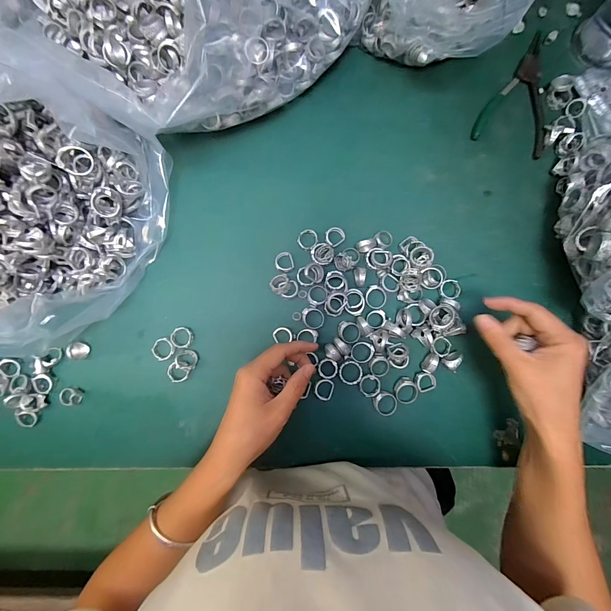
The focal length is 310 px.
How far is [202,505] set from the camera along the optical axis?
0.854 ft

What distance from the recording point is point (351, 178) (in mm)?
389

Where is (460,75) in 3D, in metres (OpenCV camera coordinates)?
(0.194, -0.287, 0.383)

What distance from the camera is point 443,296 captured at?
1.168 ft

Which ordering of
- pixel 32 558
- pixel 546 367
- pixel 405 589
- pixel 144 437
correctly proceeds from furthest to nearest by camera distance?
pixel 32 558 → pixel 144 437 → pixel 546 367 → pixel 405 589

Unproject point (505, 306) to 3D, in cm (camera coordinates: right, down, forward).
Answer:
(18.8, 0.1, 28.8)

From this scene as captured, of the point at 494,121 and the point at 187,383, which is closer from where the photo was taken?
the point at 187,383

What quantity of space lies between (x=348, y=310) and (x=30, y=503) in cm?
130.5

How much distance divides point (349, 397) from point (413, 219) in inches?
9.13

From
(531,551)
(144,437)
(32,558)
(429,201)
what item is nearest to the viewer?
(531,551)

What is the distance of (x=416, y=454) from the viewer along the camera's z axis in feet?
1.17

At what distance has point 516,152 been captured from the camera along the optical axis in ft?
1.26

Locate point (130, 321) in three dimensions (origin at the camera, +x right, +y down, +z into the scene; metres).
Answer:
(-0.204, 0.019, 0.357)

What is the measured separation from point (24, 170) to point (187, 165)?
0.15 meters

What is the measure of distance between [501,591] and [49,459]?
0.43m

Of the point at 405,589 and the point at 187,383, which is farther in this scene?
the point at 187,383

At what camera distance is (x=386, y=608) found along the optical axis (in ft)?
0.55

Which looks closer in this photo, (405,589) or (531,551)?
(405,589)

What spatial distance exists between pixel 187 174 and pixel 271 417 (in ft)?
0.98

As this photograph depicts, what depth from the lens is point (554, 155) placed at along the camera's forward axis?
38.1 cm

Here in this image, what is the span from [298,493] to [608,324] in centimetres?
36.2

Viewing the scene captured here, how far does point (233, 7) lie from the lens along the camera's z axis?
0.32 meters

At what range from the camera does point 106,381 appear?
0.35m
